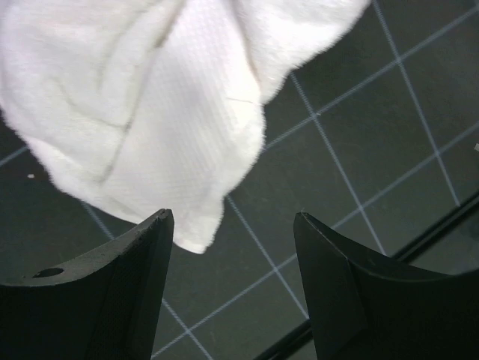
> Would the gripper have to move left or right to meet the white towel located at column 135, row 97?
Left.
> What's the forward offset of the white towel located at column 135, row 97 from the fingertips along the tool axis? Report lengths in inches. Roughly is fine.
About 4 inches.
